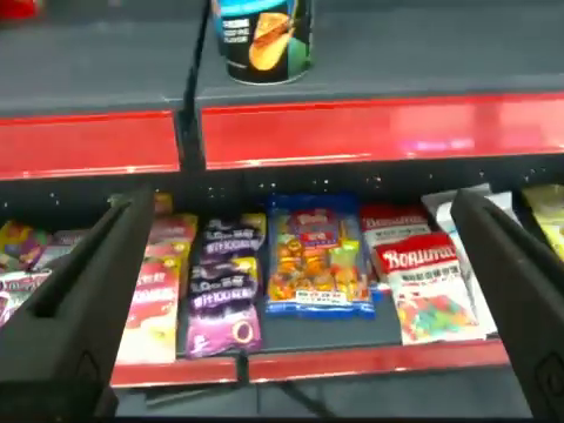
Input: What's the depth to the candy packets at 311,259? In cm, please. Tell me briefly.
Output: The candy packets at 311,259 has a depth from the camera of 60.6 cm.
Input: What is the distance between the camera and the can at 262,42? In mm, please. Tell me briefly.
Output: The can at 262,42 appears at a camera distance of 240 mm.
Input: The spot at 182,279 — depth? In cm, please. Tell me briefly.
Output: The camera is separated from the spot at 182,279 by 60.2 cm.
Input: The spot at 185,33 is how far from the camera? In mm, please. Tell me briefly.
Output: In this image, the depth of the spot at 185,33 is roughly 323 mm.
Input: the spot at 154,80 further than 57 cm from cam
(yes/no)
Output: No.
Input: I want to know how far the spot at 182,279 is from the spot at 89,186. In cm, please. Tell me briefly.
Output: Measured point to point, the spot at 182,279 and the spot at 89,186 are 25.9 cm apart.
